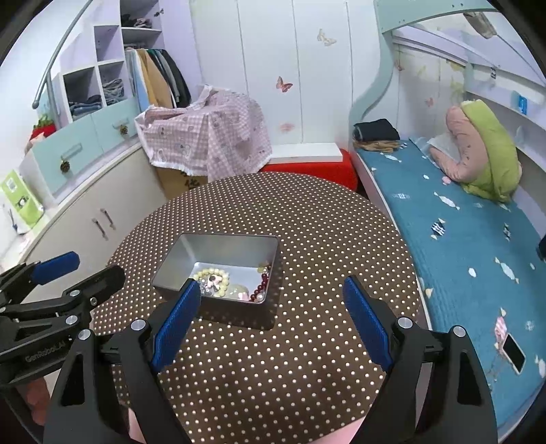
Between the spot at pixel (360, 107) and the tin @ (191, 270), the greater distance from the camera belongs to the spot at pixel (360, 107).
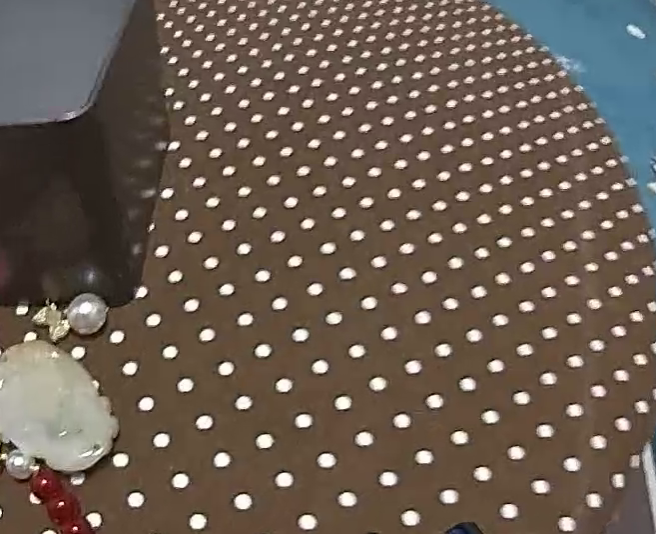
Between the spot at pixel (76, 182) and the round table @ (392, 267), the greater distance from the camera belongs to the round table @ (392, 267).
